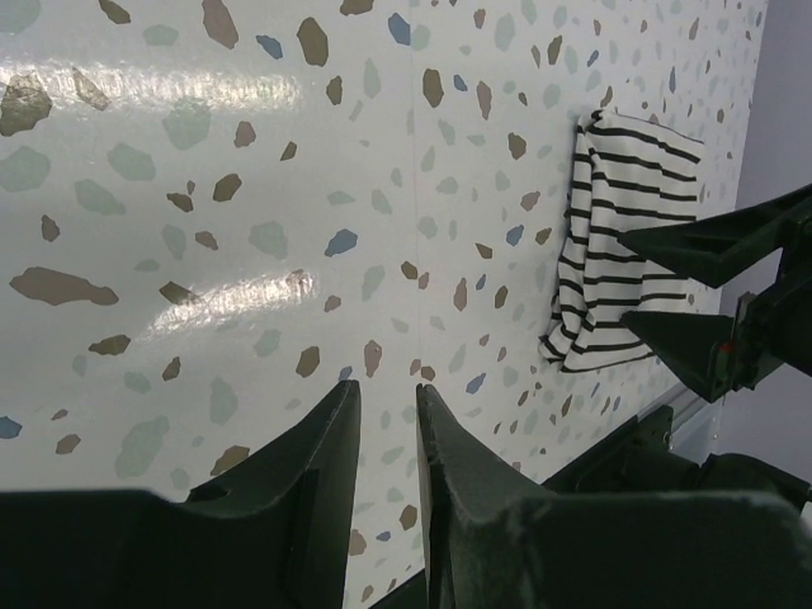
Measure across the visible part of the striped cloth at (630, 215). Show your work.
Real size ≈ 19.1 cm
Endpoints: (605, 365), (647, 121)
Size in the image = √((647 - 605)² + (365 - 121)²) = 248 px
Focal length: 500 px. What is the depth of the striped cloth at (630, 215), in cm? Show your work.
Depth = focal length × real size / size in the image = 500 × 19.1 / 248 = 38.5 cm
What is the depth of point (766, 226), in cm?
27.9
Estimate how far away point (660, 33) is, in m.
0.40
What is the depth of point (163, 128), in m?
0.18
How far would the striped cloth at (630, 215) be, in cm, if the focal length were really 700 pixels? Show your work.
Depth = focal length × real size / size in the image = 700 × 19.1 / 248 = 53.9 cm
